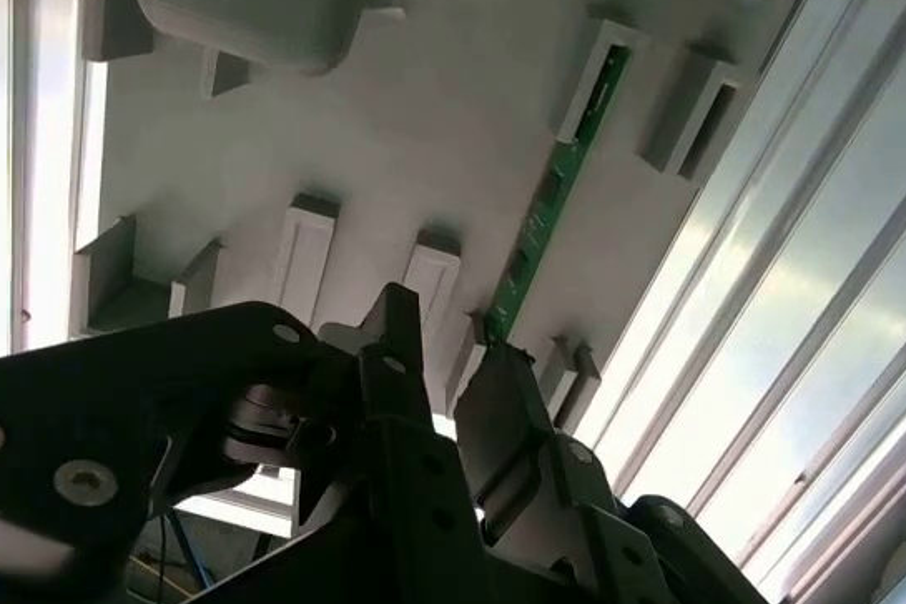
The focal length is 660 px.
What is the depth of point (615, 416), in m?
0.292
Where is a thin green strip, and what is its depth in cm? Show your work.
Position in the image: (566, 158)
Edge pixels: (489, 339), (616, 46)
Span in pixels = √((616 - 489)² + (339 - 46)²) = 319 px
Real span ≈ 10.6 cm
Distance from the camera = focal length · real span / span in pixels = 660 · 10.6 / 319 = 21.9 cm
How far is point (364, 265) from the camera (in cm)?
25.2
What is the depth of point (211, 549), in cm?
144.7
